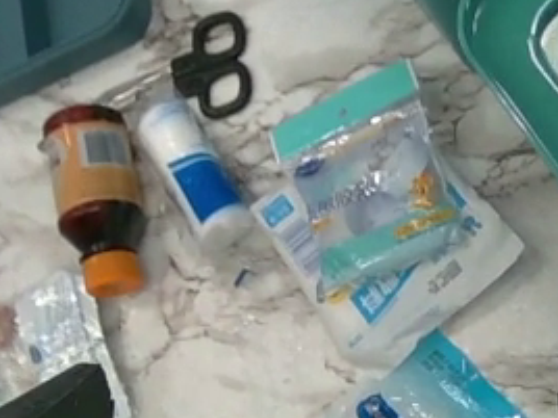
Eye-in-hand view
- length (the brown bottle at pixel [90, 148]) (centimetres): 10.3
- the brown bottle at pixel [90, 148]_width (centimetres): 4.2
- the brown bottle at pixel [90, 148] z distance from camera (centimetres): 42.9
